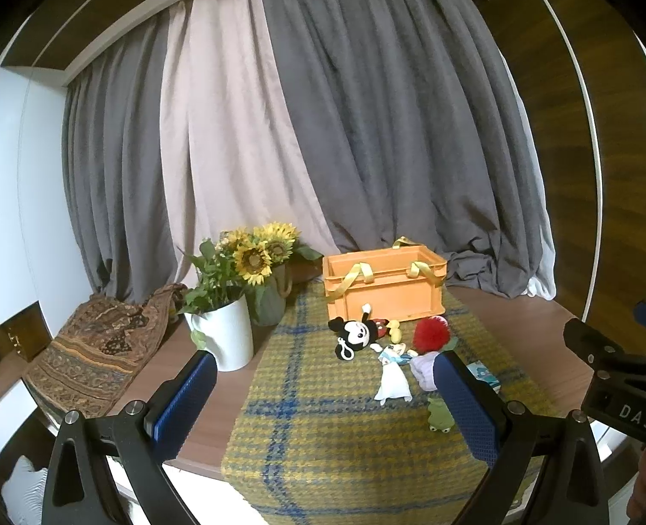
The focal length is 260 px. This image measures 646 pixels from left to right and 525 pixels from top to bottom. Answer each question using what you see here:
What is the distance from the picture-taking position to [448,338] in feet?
1.470

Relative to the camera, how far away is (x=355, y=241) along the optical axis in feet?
2.603

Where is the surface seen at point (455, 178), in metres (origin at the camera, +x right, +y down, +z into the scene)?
(0.373, -0.244, 0.653)

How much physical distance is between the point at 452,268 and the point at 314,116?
0.631m

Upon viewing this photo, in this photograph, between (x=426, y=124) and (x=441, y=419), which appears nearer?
(x=441, y=419)

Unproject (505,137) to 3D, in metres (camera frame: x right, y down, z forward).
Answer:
(0.469, -0.332, 0.504)

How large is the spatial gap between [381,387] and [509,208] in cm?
56.8

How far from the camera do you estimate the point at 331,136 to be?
2.195ft

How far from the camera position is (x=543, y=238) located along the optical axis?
0.562m

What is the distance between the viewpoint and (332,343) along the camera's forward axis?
56.4cm

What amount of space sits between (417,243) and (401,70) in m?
0.524

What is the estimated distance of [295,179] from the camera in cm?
77.7

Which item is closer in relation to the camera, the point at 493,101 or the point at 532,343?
the point at 532,343

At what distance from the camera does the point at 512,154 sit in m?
0.524

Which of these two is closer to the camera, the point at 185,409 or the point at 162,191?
the point at 185,409

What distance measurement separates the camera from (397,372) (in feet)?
1.315

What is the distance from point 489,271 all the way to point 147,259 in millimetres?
1169
